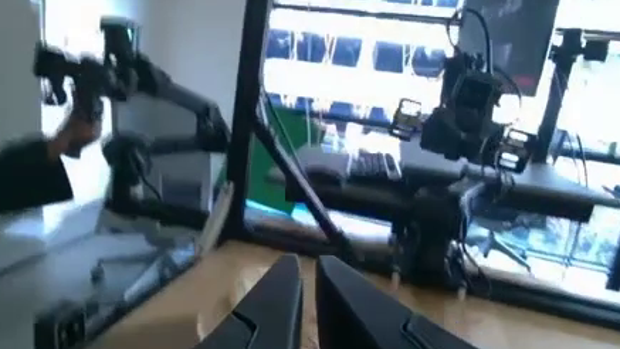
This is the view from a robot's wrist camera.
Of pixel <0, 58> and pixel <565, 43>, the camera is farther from pixel <0, 58>.
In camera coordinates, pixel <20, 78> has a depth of 2.6m.
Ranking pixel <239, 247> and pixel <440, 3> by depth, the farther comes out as pixel <440, 3>.
